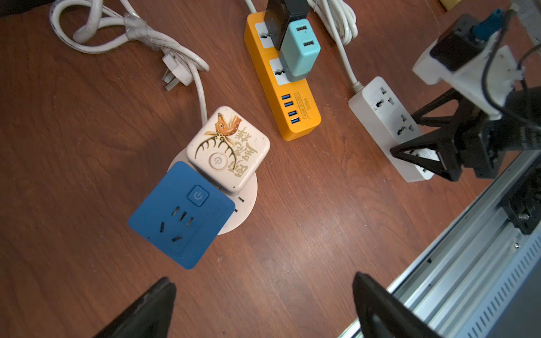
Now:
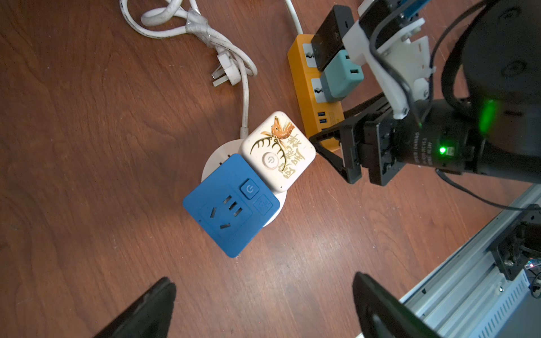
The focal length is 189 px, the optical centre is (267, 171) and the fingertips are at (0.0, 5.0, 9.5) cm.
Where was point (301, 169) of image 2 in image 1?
[255, 164]
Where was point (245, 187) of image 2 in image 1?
[192, 195]
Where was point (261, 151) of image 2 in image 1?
[207, 153]
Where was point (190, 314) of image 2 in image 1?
[179, 322]
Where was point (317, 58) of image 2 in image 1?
[273, 36]
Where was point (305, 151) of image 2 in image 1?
[257, 143]
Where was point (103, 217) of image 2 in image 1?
[78, 244]
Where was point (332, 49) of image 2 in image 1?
[283, 23]
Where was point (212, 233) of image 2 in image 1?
[164, 248]
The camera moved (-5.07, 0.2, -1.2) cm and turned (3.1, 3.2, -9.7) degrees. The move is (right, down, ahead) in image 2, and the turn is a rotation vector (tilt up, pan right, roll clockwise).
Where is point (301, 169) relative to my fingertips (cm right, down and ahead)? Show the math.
In image 1: (255, 164)
Lens distortion: small
Corrected for the turn = (255, 164) rotated by (-3.1, -3.2, 9.7) degrees = (245, 171)
Parallax in x = 245 - 301 = -56 px
Pixels from centre = 245 - 267 = -22 px
Depth = (focal length × move right - pixels from centre × move ahead) / parallax = (189 × (-5.07) - (-22) × (-1.2)) / (-56) = (-958.23 - 26.4) / (-56) = -984.63 / (-56) = 17.6 cm
Right of the camera = (x - centre x) × depth / focal length = (301 - 267) × 17.6 / 189 = 3.2 cm
Down from the camera = (y - centre y) × depth / focal length = (169 - 171) × 17.6 / 189 = -0.2 cm
Offset = (right, down, depth) - fingertips = (3.2, -0.2, 17.6) - (0.0, 5.0, 9.5) = (3.2, -5.2, 8.1) cm
Would closing now pinch that exact spot? no
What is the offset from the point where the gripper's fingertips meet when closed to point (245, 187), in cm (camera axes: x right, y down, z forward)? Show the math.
In image 1: (192, 195)
Lens distortion: small
Corrected for the turn = (192, 195) rotated by (-3.1, -3.2, 9.7) degrees = (175, 192)
Parallax in x = 175 - 245 = -70 px
Pixels from centre = 175 - 267 = -92 px
Depth = (focal length × move right - pixels from centre × move ahead) / parallax = (189 × (-5.07) - (-92) × (-1.2)) / (-70) = (-958.23 - 110.4) / (-70) = -1068.63 / (-70) = 15.3 cm
Right of the camera = (x - centre x) × depth / focal length = (245 - 267) × 15.3 / 189 = -1.8 cm
Down from the camera = (y - centre y) × depth / focal length = (187 - 171) × 15.3 / 189 = 1.3 cm
Offset = (right, down, depth) - fingertips = (-1.8, 1.3, 15.3) - (0.0, 5.0, 9.5) = (-1.8, -3.7, 5.8) cm
Would closing now pinch that exact spot? no
